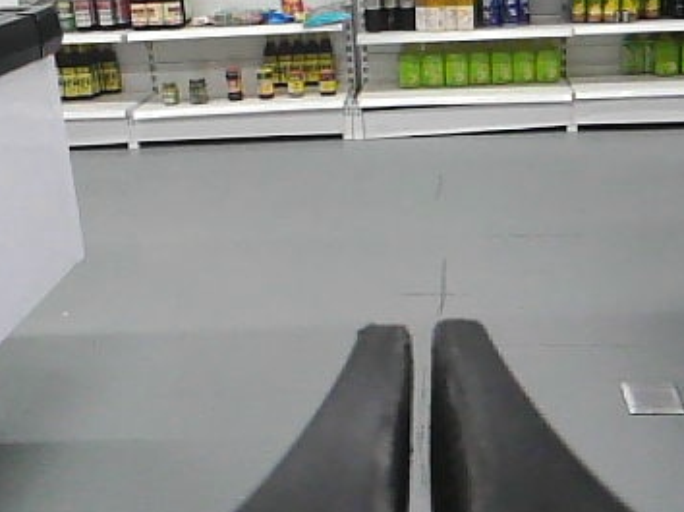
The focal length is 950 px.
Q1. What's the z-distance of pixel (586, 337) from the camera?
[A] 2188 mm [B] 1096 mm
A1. [A]

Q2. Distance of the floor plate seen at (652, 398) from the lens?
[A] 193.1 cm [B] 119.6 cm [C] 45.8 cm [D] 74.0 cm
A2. [A]

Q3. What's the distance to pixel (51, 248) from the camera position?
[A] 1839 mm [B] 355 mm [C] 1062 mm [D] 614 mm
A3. [A]

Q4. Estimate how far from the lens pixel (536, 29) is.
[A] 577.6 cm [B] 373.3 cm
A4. [B]

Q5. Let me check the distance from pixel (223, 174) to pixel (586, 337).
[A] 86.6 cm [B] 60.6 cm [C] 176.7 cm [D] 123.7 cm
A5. [C]

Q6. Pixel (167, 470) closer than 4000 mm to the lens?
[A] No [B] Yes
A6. [B]

